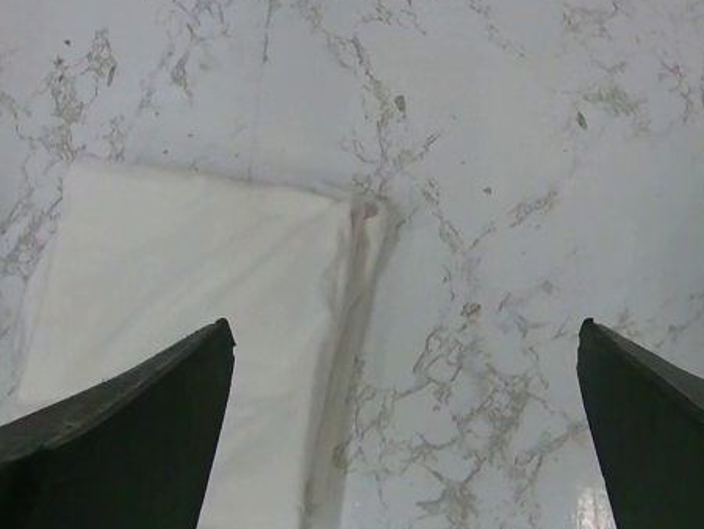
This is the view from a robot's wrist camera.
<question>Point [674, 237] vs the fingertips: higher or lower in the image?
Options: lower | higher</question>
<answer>higher</answer>
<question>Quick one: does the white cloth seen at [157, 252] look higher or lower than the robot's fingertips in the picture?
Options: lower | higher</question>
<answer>higher</answer>
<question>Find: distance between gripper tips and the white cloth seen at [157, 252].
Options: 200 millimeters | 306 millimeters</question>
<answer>306 millimeters</answer>
